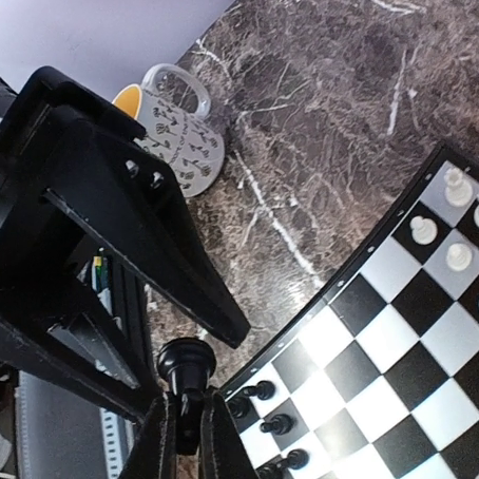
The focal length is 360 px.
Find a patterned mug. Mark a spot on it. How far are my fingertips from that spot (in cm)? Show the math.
Where the fingertips would meet: pixel (187, 410), depth ≈ 9.4 cm
Patterned mug: pixel (178, 136), depth ≈ 34.9 cm
Forward = object depth − fingertip depth = 34.9 − 9.4 = 25.5 cm
Right of the fingertips ≈ -0.8 cm
Down from the fingertips ≈ -14.0 cm
Distance = √(forward² + right² + down²) = √(25.5² + (-0.8)² + (-14.0)²) = 29.1 cm
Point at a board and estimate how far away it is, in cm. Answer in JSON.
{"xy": [399, 383], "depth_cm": 17.9}
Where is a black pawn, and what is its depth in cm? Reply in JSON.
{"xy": [282, 423], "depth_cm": 22.5}
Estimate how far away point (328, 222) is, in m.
0.273
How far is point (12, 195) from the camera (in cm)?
9.9
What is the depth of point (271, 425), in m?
0.228
